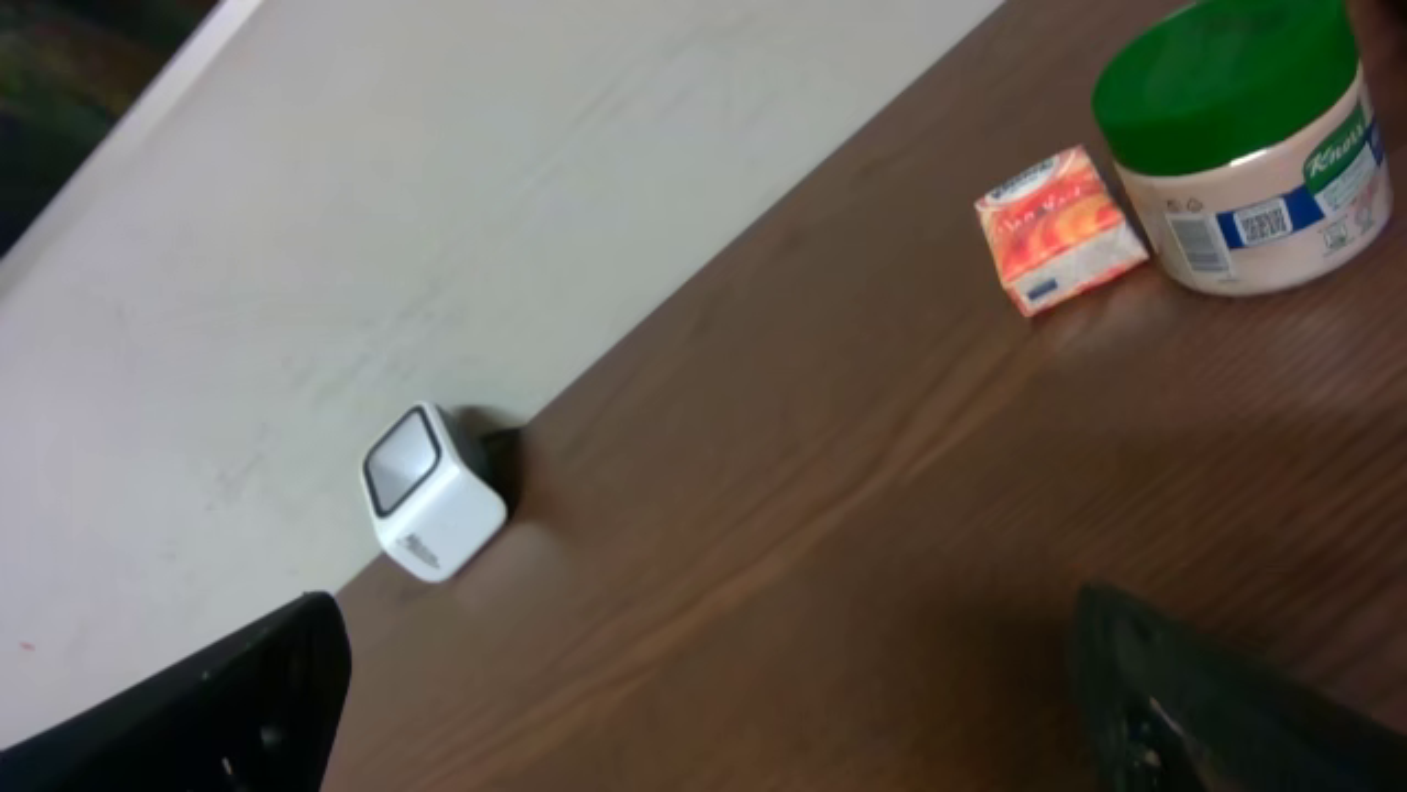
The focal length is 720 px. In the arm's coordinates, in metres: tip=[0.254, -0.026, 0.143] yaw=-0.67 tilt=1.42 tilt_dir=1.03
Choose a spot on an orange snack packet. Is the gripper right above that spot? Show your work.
Orange snack packet: at (1058, 229)
Where the gripper would land: below the picture
Offset right in the picture ≈ 0.091 m
Offset up in the picture ≈ 0.224 m
Picture right, in the arm's axes = (cos(yaw), sin(yaw)) = (cos(-0.67), sin(-0.67)) = (0.784, -0.621)
Picture up, in the arm's axes = (-sin(yaw), cos(yaw)) = (0.621, 0.784)
Move = offset right × picture right + offset up × picture up = 0.091 × (0.784, -0.621) + 0.224 × (0.621, 0.784) = (0.210, 0.119) m
Goal = tip + move = (0.254, -0.026) + (0.210, 0.119) = (0.464, 0.093) m
Distance to move = √(0.210² + 0.119²) = 0.241 m
Lined up (within 0.02 m)? 0.241 ≥ 0.02, so no
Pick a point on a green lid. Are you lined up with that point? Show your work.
Green lid: at (1238, 69)
Where the gripper would land: below the picture
Offset right in the picture ≈ 0.147 m
Offset up in the picture ≈ 0.169 m
Picture right, in the arm's axes = (cos(yaw), sin(yaw)) = (cos(-0.67), sin(-0.67)) = (0.784, -0.621)
Picture up, in the arm's axes = (-sin(yaw), cos(yaw)) = (0.621, 0.784)
Move = offset right × picture right + offset up × picture up = 0.147 × (0.784, -0.621) + 0.169 × (0.621, 0.784) = (0.220, 0.041) m
Goal = tip + move = (0.254, -0.026) + (0.220, 0.041) = (0.474, 0.015) m
Distance to move = √(0.220² + 0.041²) = 0.224 m
Lined up (within 0.02 m)? 0.224 ≥ 0.02, so no
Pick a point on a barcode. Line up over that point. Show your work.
Barcode: at (1199, 245)
Where the gripper would land: below the picture
Offset right in the picture ≈ 0.119 m
Offset up in the picture ≈ 0.171 m
Picture right, in the arm's axes = (cos(yaw), sin(yaw)) = (cos(-0.67), sin(-0.67)) = (0.784, -0.621)
Picture up, in the arm's axes = (-sin(yaw), cos(yaw)) = (0.621, 0.784)
Move = offset right × picture right + offset up × picture up = 0.119 × (0.784, -0.621) + 0.171 × (0.621, 0.784) = (0.199, 0.060) m
Goal = tip + move = (0.254, -0.026) + (0.199, 0.060) = (0.453, 0.034) m
Distance to move = √(0.199² + 0.060²) = 0.208 m
Lined up already (within 0.02 m)? 0.208 ≥ 0.02, so no
